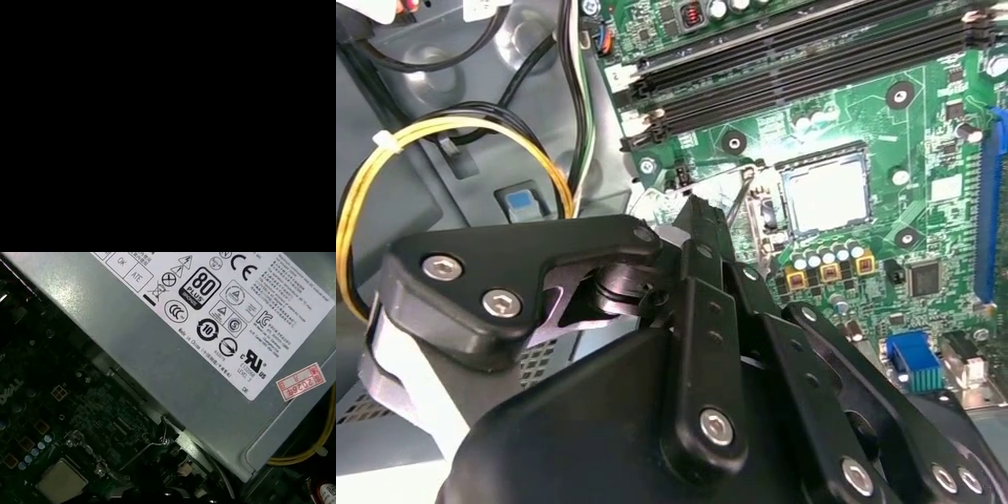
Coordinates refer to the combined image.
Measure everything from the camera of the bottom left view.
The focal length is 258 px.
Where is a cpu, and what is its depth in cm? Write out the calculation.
Position in the image: (61, 479)
Edges: (47, 498), (74, 470)
Size in pixels = sqrt((74 - 47)^2 + (498 - 470)^2) = 39 px
Actual size: about 3.2 cm
Distance from the camera = focal length * actual size / size in pixels = 258 * 3.2 / 39 = 21.2 cm
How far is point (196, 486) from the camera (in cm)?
21.4
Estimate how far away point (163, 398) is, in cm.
7.8
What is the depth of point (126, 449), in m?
0.217
